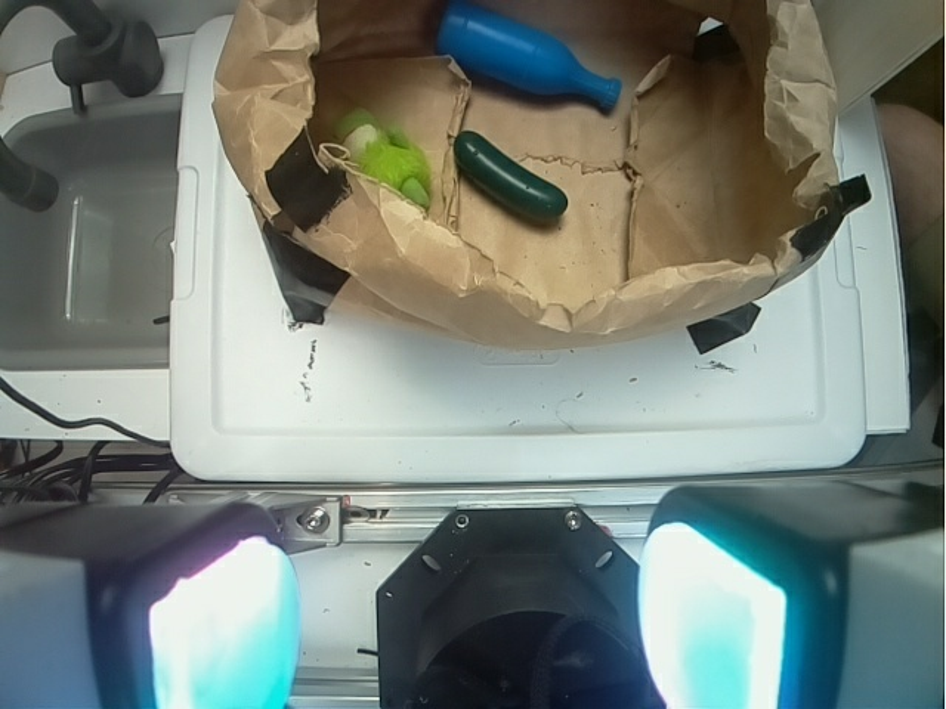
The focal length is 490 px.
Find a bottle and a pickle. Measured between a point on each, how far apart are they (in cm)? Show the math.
Bottle: pixel (525, 53), depth ≈ 27.2 cm
Pickle: pixel (510, 177), depth ≈ 27.5 cm
Gap in the image plane ≈ 7.3 cm
Depth gap = 27.5 - 27.2 = 0.3 cm
Total distance = sqrt(gap in the image plane^2 + depth gap^2) = sqrt(7.3^2 + 0.3^2) = 7.3 cm
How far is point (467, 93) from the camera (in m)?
0.292
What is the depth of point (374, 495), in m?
0.286
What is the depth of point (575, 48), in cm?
29.5
